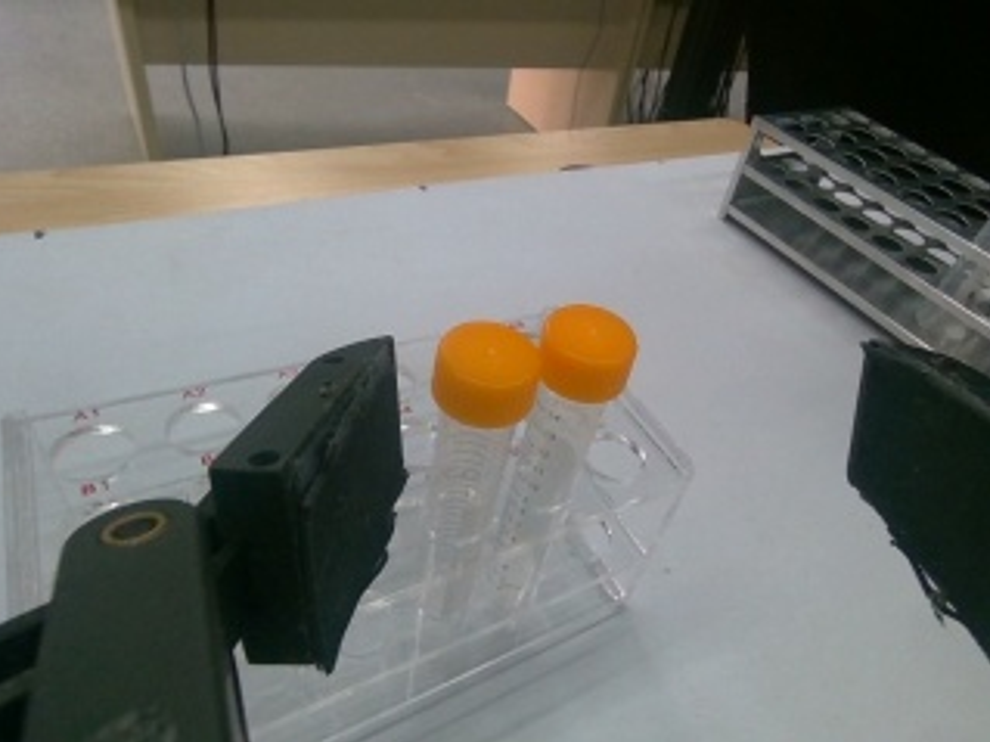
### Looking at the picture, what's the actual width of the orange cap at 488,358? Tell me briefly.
Maybe 2.0 cm.

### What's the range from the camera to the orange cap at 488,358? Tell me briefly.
Close to 13.1 cm.

